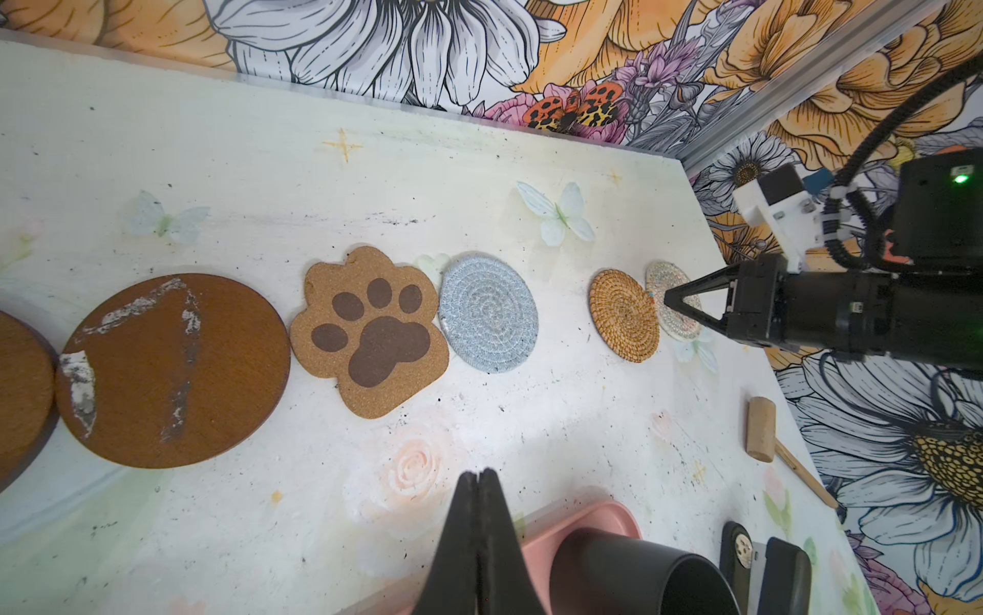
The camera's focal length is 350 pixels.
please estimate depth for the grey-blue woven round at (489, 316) 325 millimetres from the camera.
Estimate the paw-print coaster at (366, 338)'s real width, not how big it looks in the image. The paw-print coaster at (366, 338): about 115 millimetres.
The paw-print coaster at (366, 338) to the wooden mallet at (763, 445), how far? I get 481 millimetres.
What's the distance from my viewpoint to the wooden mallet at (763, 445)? Depth: 421 millimetres.
